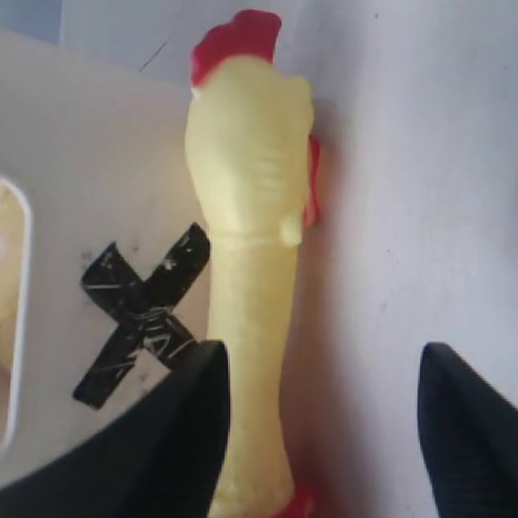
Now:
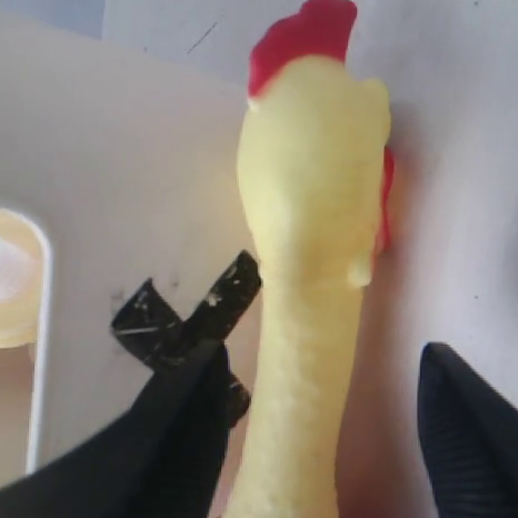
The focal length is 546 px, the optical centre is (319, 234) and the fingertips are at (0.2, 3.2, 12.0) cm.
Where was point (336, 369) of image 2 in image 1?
[277, 313]
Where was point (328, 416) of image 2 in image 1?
[271, 352]
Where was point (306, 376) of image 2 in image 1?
[250, 318]
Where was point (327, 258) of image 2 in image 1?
[263, 218]
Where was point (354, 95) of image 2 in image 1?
[281, 87]
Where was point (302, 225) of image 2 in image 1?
[241, 190]
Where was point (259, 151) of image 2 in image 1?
[203, 131]
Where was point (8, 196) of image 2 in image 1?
out of view
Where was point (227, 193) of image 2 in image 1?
[177, 174]
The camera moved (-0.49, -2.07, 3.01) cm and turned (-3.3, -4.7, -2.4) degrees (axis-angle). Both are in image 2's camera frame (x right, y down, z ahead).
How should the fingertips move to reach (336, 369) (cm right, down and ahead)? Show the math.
Same point in image 1: (277, 313)
Lens distortion: small
Corrected for the turn = (277, 313) rotated by (3.3, 4.7, 2.4) degrees = (319, 280)
Parallax in y = 280 - 369 = -89 px
Pixels from centre = 280 - 234 = 46 px
Depth = (focal length · move down - pixels from centre · move ahead) / parallax = (546 · (-2.07) - 46 · 3.01) / (-89) = (-1130.22 - 138.46) / (-89) = -1268.68 / (-89) = 14.3 cm
Right of the camera = (x - centre x) · depth / focal length = (336 - 319) · 14.3 / 546 = 0.4 cm
Down from the camera = (y - centre y) · depth / focal length = (369 - 234) · 14.3 / 546 = 3.5 cm
Offset = (right, down, depth) - fingertips = (0.4, 3.5, 14.3) - (0.2, 3.2, 12.0) = (0.2, 0.3, 2.3) cm
Would closing now pinch that exact spot? no
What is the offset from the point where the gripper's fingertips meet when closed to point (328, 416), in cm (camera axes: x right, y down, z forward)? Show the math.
Same point in image 1: (271, 352)
Lens distortion: small
Corrected for the turn = (271, 352) rotated by (3.3, 4.7, 2.4) degrees = (312, 318)
Parallax in y = 318 - 416 = -98 px
Pixels from centre = 318 - 234 = 84 px
Depth = (focal length · move down - pixels from centre · move ahead) / parallax = (546 · (-2.07) - 84 · 3.01) / (-98) = (-1130.22 - 252.84) / (-98) = -1383.06 / (-98) = 14.1 cm
Right of the camera = (x - centre x) · depth / focal length = (328 - 319) · 14.1 / 546 = 0.2 cm
Down from the camera = (y - centre y) · depth / focal length = (416 - 234) · 14.1 / 546 = 4.7 cm
Offset = (right, down, depth) - fingertips = (0.2, 4.7, 14.1) - (0.2, 3.2, 12.0) = (0.0, 1.5, 2.1) cm
Would closing now pinch that exact spot? no
